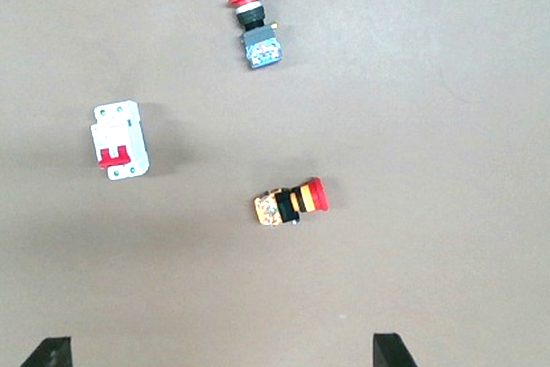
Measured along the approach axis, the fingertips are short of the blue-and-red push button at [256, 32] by 38.3 cm.
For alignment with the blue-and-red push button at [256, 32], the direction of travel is right.
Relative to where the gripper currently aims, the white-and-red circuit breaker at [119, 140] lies 12.1 cm left and 3.7 cm up.
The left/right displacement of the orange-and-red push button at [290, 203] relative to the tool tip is 5.2 cm right.
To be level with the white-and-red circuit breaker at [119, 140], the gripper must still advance 34.9 cm.
